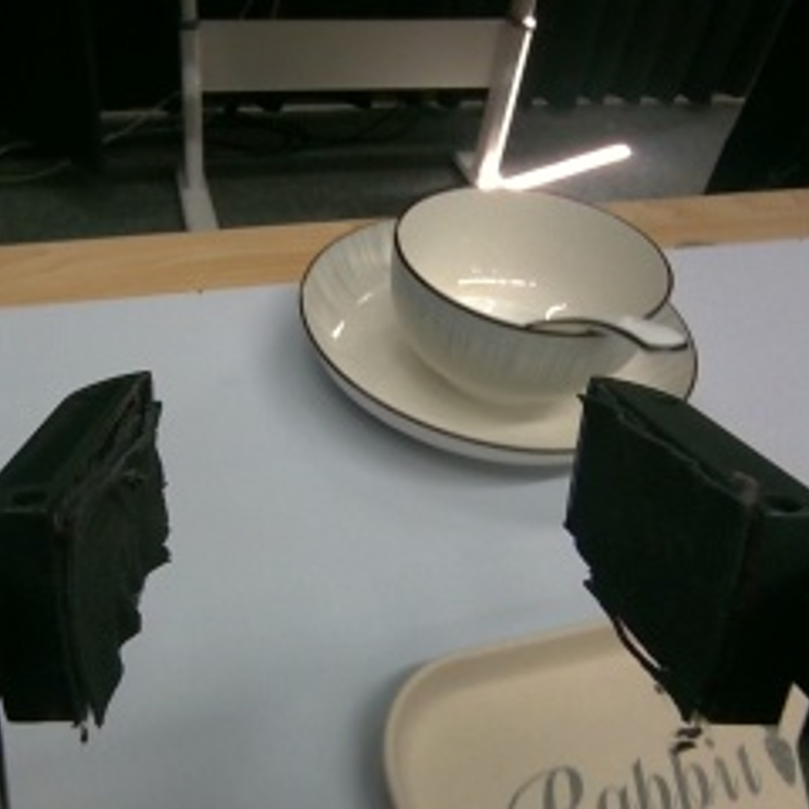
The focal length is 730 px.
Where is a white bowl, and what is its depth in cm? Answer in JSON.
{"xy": [517, 261], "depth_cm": 35.0}
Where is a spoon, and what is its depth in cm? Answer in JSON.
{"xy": [628, 328], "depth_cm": 26.5}
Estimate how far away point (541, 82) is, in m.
2.281
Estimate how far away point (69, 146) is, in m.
1.613
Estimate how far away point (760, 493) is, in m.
0.071
